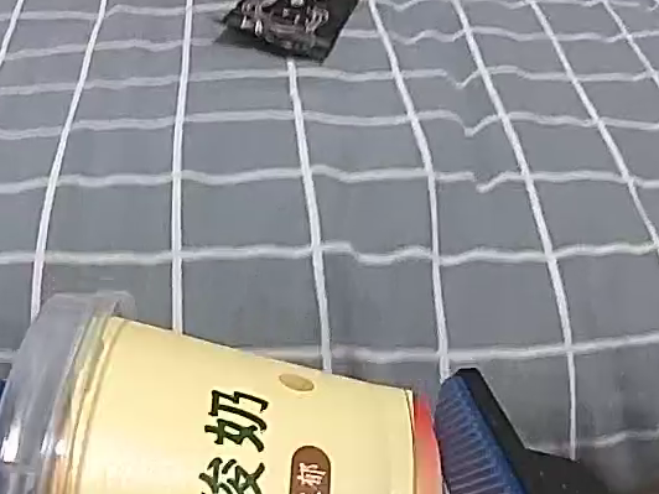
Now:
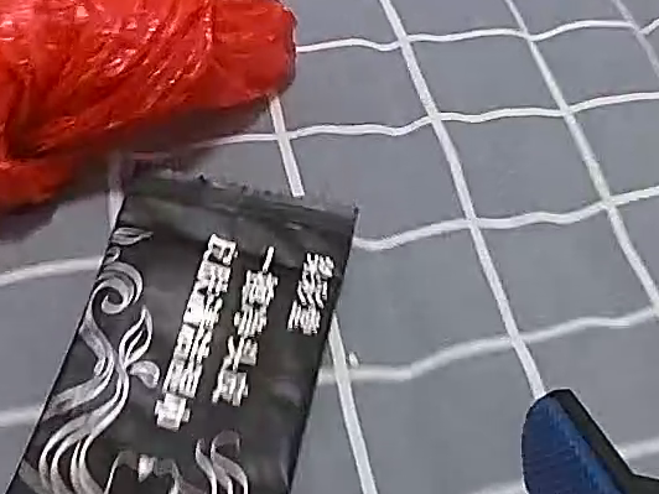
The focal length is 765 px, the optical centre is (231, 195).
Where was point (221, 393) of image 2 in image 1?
out of view
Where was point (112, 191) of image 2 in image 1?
out of view
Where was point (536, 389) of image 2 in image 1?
[460, 10]
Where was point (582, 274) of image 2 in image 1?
out of view
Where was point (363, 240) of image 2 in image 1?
out of view
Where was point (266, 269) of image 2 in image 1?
out of view
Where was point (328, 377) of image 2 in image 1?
out of view
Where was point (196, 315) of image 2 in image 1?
out of view
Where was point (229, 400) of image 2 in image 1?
out of view
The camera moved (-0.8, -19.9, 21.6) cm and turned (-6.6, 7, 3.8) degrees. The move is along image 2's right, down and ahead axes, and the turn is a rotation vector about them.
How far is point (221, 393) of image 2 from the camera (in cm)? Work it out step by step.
Match in image 1: out of view, so can't triangulate
Depth by eye ≈ 16.9 cm
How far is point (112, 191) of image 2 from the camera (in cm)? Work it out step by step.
Match in image 1: out of view, so can't triangulate
Depth by eye ≈ 20.6 cm
